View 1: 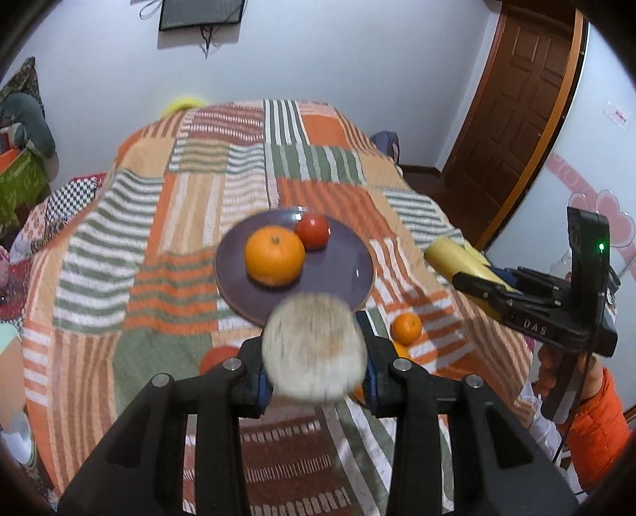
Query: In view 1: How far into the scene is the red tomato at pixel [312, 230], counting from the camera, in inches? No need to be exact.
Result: Roughly 12 inches
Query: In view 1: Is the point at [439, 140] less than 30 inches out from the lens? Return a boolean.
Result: False
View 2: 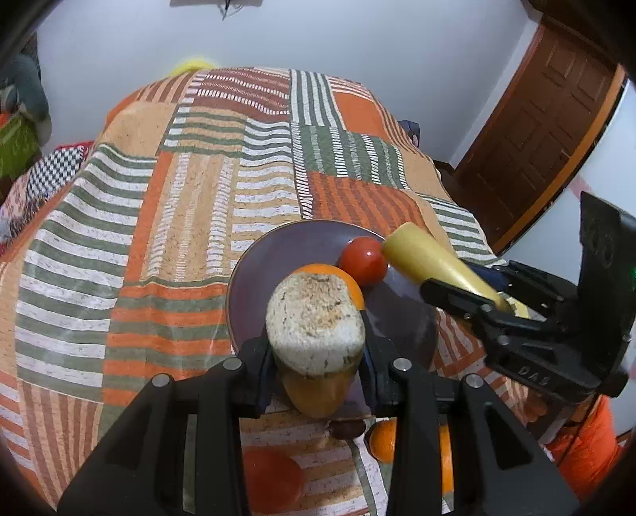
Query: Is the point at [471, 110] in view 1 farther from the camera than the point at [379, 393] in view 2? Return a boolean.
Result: True
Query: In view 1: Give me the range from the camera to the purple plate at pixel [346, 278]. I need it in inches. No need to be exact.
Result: Roughly 12 inches
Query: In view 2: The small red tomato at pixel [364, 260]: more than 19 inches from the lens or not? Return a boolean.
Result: False
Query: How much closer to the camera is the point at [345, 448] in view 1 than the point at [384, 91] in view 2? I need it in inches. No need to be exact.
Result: 42 inches
